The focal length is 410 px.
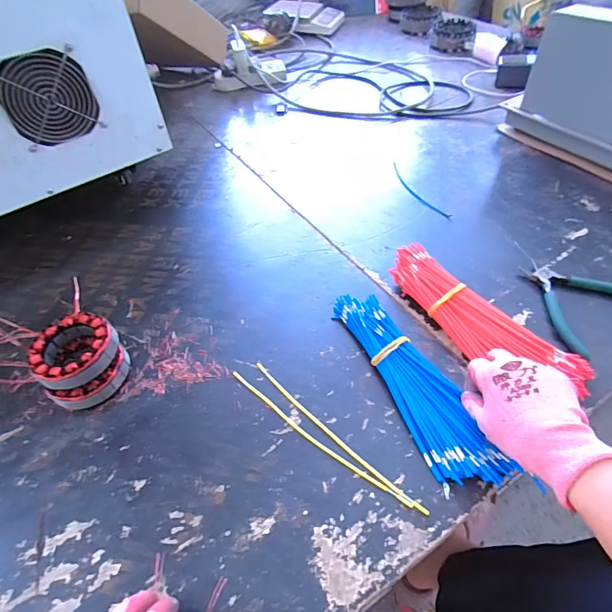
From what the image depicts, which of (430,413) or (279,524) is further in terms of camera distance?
(430,413)

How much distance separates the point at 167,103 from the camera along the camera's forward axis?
0.927m

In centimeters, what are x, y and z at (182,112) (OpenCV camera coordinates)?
(-27.4, -43.0, 90.4)

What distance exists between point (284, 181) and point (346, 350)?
36.2 cm

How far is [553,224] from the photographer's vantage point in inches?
23.36

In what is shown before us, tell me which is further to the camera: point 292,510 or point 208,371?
point 208,371

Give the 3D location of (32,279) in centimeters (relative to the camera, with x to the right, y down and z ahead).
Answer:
(-40.3, -3.9, 59.9)

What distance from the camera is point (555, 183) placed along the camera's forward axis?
0.657m

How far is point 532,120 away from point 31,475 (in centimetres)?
89.7

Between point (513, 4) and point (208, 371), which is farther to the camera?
point (513, 4)

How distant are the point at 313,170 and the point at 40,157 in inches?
16.65

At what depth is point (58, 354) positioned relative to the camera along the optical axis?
46.2 cm

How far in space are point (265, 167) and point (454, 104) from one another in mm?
450

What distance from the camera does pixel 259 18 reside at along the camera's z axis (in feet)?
4.051

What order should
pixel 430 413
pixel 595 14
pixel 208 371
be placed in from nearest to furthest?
pixel 430 413, pixel 208 371, pixel 595 14

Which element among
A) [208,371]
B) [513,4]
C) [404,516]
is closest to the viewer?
[404,516]

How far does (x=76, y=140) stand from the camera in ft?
2.002

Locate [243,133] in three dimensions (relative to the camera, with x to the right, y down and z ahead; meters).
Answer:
(-0.125, -0.344, 0.813)

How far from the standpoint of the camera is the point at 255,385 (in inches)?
17.89

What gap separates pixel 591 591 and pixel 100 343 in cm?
56.3

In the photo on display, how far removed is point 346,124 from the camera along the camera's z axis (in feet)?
2.707

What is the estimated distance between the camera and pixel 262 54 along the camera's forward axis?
1.132 meters

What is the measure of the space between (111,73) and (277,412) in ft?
1.752
